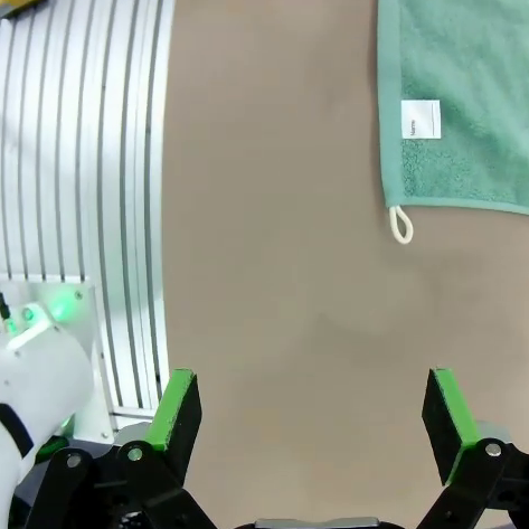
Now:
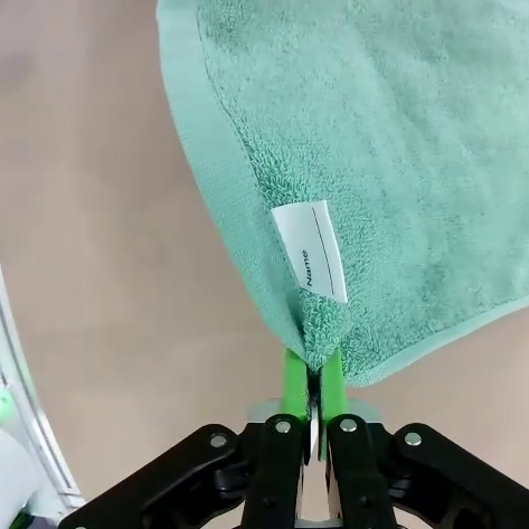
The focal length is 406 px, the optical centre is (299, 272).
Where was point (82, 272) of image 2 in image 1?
[244, 128]
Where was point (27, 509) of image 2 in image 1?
[69, 428]
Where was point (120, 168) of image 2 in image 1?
[294, 52]
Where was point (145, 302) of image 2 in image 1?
[296, 160]
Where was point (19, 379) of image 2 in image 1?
[100, 277]
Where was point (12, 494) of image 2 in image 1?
[64, 397]
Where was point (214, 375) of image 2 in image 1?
[340, 235]
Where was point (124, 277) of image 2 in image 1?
[282, 137]
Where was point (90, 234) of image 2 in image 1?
[259, 98]
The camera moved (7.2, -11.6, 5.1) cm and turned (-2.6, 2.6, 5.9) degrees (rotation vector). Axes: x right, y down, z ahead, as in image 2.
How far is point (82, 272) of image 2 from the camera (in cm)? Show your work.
Match in image 1: (244, 128)
Lens distortion: too large to triangulate
Depth ≈ 23.3 cm
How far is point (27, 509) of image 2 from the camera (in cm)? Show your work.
Match in image 1: (69, 428)
Lens distortion: too large to triangulate
Depth ≈ 43.2 cm
